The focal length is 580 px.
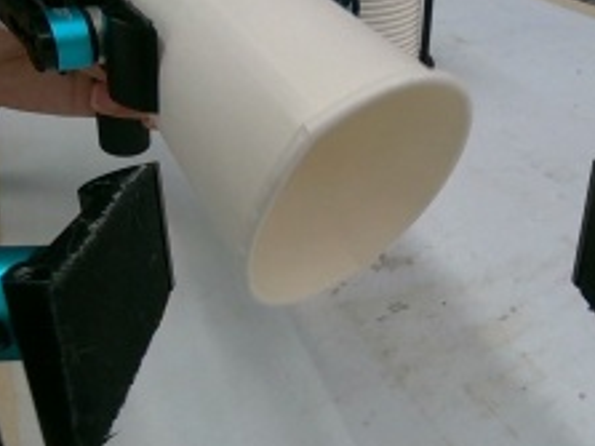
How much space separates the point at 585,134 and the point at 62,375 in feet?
1.193

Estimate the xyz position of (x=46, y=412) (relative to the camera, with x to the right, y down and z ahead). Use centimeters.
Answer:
(-3.3, 2.5, 7.7)

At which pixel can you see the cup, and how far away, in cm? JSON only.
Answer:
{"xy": [297, 84], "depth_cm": 11.5}

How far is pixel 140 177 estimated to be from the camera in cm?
10.4

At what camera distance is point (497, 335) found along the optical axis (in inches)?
9.54

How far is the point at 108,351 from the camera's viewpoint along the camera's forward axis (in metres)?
0.085

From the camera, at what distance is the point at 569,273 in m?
0.265

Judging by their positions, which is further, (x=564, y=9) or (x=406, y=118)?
(x=564, y=9)

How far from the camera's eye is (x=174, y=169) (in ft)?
1.224

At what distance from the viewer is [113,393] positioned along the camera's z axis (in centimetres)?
8.7

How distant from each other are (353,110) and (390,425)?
14.4 cm

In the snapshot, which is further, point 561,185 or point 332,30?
point 561,185

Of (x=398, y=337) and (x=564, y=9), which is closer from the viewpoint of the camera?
(x=398, y=337)

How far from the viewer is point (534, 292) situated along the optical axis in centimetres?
25.9

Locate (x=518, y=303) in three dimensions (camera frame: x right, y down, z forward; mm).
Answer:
(100, 36, 255)

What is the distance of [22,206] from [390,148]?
28.7 centimetres

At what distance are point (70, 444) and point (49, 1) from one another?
0.128m

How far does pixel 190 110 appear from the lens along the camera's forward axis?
13.7 cm
